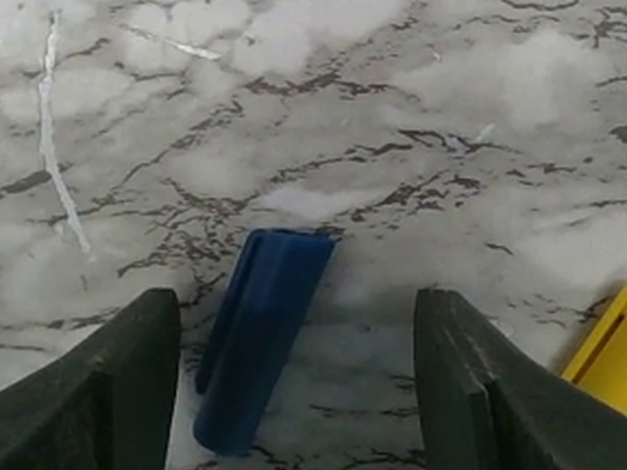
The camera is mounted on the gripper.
**Question:** Depth to point (247, 207), please. Answer in cm. Roughly is fine.
**Answer:** 15

**Question:** Point (120, 360) vs point (591, 122), which is nearer the lens?
**Answer:** point (120, 360)

**Question:** What's the depth of point (534, 414) in this frame (cm)? Roughly is fine.
**Answer:** 9

**Question:** What's the depth to point (33, 331) (cm)? Roughly is fine.
**Answer:** 16

